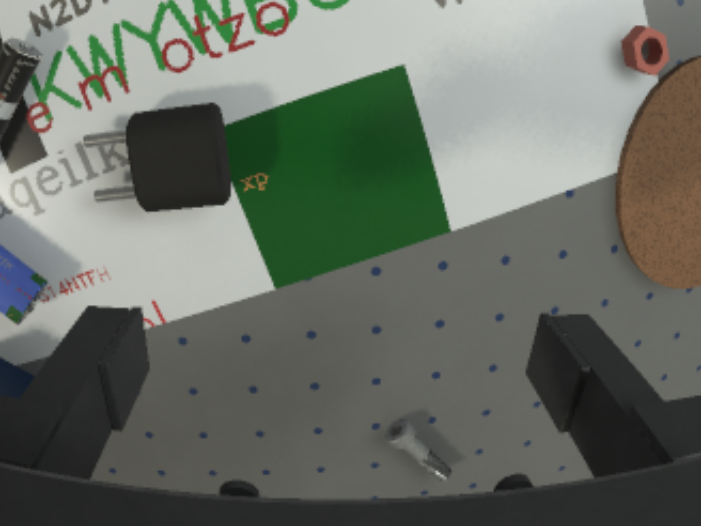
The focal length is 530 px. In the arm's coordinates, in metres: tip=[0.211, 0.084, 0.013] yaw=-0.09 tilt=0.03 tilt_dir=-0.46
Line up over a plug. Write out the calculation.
Plug: pixel (172, 159)
Going straight down, the gripper lands at: (326, 235)
Gap right in the image ≈ -0.049 m
Gap up in the image ≈ 0.031 m
Image right, in the arm's axes = (cos(yaw), sin(yaw)) = (cos(-0.09), sin(-0.09)) = (0.996, -0.090)
Image up, in the arm's axes = (-sin(yaw), cos(yaw)) = (0.090, 0.996)
Move = gap right × image right + gap up × image up = -0.049 × (0.996, -0.090) + 0.031 × (0.090, 0.996) = (-0.046, 0.035) m
Goal = tip + move = (0.211, 0.084) + (-0.046, 0.035) = (0.165, 0.119) m
Distance to move = √((-0.046)² + 0.035²) = 0.058 m
Lined up already (within 0.02 m)? 0.058 ≥ 0.02, so no
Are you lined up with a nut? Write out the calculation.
Nut: pixel (655, 50)
Going straight down, the gripper lands at: (326, 235)
Gap right in the image ≈ 0.121 m
Gap up in the image ≈ 0.076 m
Image right, in the arm's axes = (cos(yaw), sin(yaw)) = (cos(-0.09), sin(-0.09)) = (0.996, -0.090)
Image up, in the arm's axes = (-sin(yaw), cos(yaw)) = (0.090, 0.996)
Move = gap right × image right + gap up × image up = 0.121 × (0.996, -0.090) + 0.076 × (0.090, 0.996) = (0.127, 0.065) m
Goal = tip + move = (0.211, 0.084) + (0.127, 0.065) = (0.338, 0.149) m
Distance to move = √(0.127² + 0.065²) = 0.143 m
Lined up (within 0.02 m)? 0.143 ≥ 0.02, so no
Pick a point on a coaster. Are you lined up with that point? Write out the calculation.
Coaster: pixel (699, 172)
Going straight down, the gripper lands at: (326, 235)
Gap right in the image ≈ 0.155 m
Gap up in the image ≈ 0.031 m
Image right, in the arm's axes = (cos(yaw), sin(yaw)) = (cos(-0.09), sin(-0.09)) = (0.996, -0.090)
Image up, in the arm's axes = (-sin(yaw), cos(yaw)) = (0.090, 0.996)
Move = gap right × image right + gap up × image up = 0.155 × (0.996, -0.090) + 0.031 × (0.090, 0.996) = (0.157, 0.017) m
Goal = tip + move = (0.211, 0.084) + (0.157, 0.017) = (0.368, 0.101) m
Distance to move = √(0.157² + 0.017²) = 0.158 m
Lined up (within 0.02 m)? 0.158 ≥ 0.02, so no
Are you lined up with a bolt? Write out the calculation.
Bolt: pixel (404, 439)
Going straight down, the gripper lands at: (326, 235)
Gap right in the image ≈ 0.036 m
Gap up in the image ≈ -0.087 m
Image right, in the arm's axes = (cos(yaw), sin(yaw)) = (cos(-0.09), sin(-0.09)) = (0.996, -0.090)
Image up, in the arm's axes = (-sin(yaw), cos(yaw)) = (0.090, 0.996)
Move = gap right × image right + gap up × image up = 0.036 × (0.996, -0.090) + (-0.087) × (0.090, 0.996) = (0.028, -0.090) m
Goal = tip + move = (0.211, 0.084) + (0.028, -0.090) = (0.239, -0.006) m
Distance to move = √(0.028² + (-0.090)²) = 0.094 m
Lined up (within 0.02 m)? 0.094 ≥ 0.02, so no
